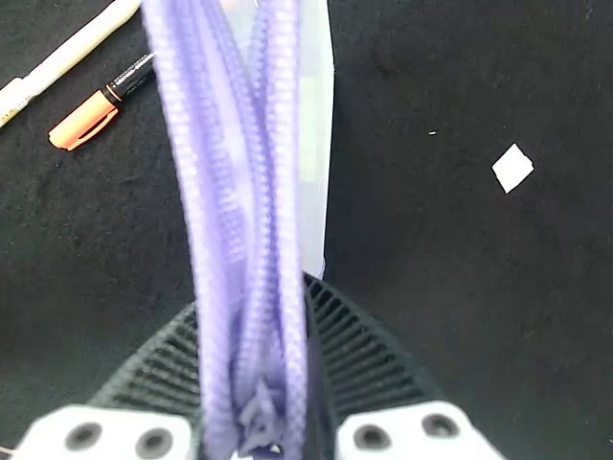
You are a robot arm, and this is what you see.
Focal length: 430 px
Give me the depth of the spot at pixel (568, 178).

Estimated at 27.5 cm.

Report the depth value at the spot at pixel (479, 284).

The camera is 27.8 cm from the spot at pixel (479, 284).

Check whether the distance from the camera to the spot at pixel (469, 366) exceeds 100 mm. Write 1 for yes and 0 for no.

1

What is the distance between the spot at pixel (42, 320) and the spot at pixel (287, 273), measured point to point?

It comes to 22.8 cm.

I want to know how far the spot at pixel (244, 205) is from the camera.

Depth: 10.4 cm.

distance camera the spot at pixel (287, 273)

Around 10.5 cm.

